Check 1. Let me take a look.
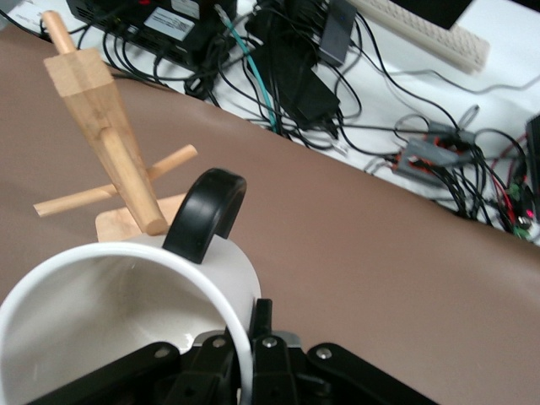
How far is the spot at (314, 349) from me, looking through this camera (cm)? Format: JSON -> {"value_cm": 11.3}
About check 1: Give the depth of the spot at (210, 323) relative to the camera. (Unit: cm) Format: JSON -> {"value_cm": 19.3}
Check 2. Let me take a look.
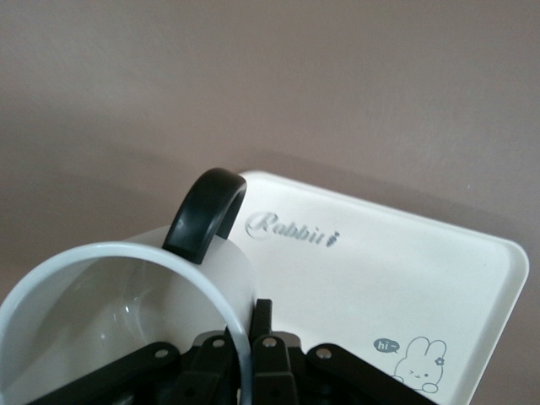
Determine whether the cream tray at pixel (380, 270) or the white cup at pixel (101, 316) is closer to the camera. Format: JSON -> {"value": "white cup"}
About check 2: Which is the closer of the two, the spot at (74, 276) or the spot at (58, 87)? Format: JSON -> {"value": "spot at (74, 276)"}
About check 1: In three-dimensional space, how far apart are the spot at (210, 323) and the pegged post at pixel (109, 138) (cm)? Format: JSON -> {"value_cm": 11.8}
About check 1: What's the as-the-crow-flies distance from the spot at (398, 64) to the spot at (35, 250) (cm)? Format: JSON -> {"value_cm": 74.9}
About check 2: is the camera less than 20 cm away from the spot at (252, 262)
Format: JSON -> {"value": false}
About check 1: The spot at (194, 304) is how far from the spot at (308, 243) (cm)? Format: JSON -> {"value_cm": 33.0}
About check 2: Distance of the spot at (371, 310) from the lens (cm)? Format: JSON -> {"value_cm": 32.7}
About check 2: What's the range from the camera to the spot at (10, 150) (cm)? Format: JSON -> {"value_cm": 28.1}
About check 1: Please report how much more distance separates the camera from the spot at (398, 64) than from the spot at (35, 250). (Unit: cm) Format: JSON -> {"value_cm": 27.0}
